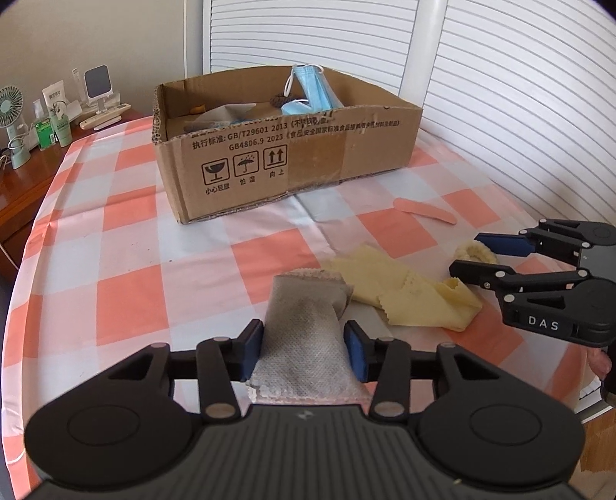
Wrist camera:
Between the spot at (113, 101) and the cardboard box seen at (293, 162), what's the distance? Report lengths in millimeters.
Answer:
682
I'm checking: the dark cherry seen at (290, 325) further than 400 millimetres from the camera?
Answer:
No dark cherry in view.
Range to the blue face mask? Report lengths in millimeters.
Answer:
276
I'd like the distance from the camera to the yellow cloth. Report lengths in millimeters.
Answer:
193
